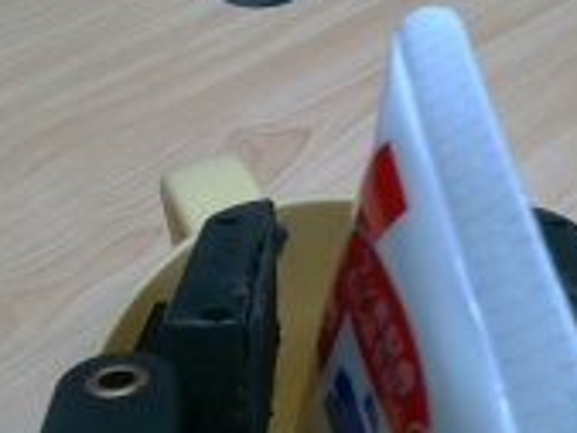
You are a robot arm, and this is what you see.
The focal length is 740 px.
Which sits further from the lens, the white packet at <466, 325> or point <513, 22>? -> Point <513, 22>
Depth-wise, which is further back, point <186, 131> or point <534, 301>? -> Point <186, 131>
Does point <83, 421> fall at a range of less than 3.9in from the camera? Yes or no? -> Yes
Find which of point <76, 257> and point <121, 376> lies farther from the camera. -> Point <76, 257>
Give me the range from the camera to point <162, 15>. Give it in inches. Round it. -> 12in
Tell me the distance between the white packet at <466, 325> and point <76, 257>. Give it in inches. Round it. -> 8in
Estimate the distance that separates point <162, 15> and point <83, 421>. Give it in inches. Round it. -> 11in
